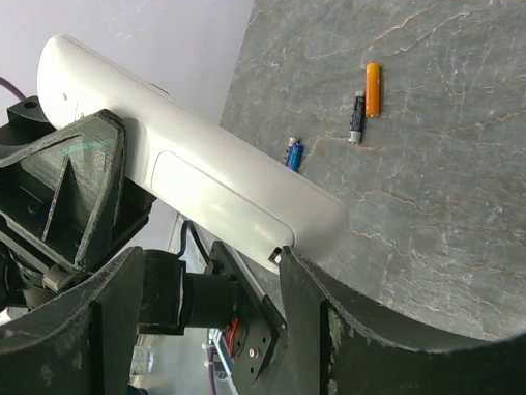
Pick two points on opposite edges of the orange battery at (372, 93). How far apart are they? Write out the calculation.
Real span ≈ 4.3 cm
Opposite edges: (372, 63), (372, 116)
Apparent span = 116 - 63 = 53 px
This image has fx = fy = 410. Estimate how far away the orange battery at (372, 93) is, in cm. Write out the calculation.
Distance from the camera = focal length × real span / apparent span = 410 × 4.3 / 53 = 33.3 cm
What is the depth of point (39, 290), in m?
0.264
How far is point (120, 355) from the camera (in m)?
0.111
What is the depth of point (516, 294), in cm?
20.5
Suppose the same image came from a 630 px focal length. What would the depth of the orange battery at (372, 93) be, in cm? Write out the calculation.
Distance from the camera = focal length × real span / apparent span = 630 × 4.3 / 53 = 51.1 cm
